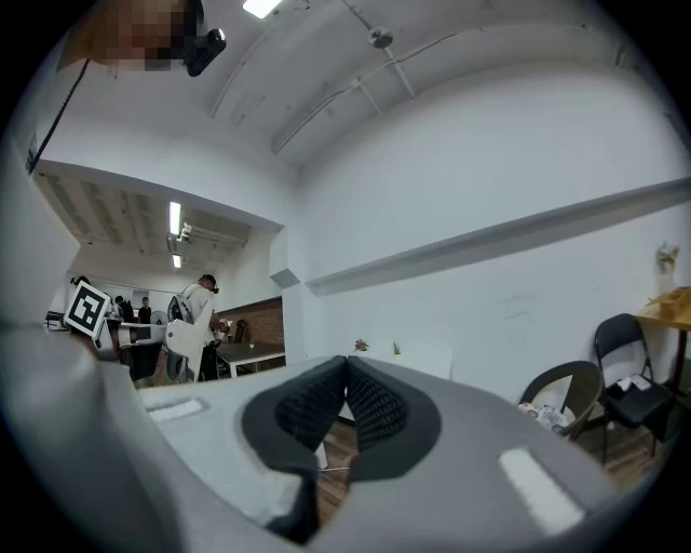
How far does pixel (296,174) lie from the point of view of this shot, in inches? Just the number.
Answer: 82.0
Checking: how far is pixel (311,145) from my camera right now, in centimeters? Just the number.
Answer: 175.5
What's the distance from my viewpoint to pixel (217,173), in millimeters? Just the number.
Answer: 1225
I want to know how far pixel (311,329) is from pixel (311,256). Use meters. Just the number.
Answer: 0.757
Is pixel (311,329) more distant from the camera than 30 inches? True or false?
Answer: True
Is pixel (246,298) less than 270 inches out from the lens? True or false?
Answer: True
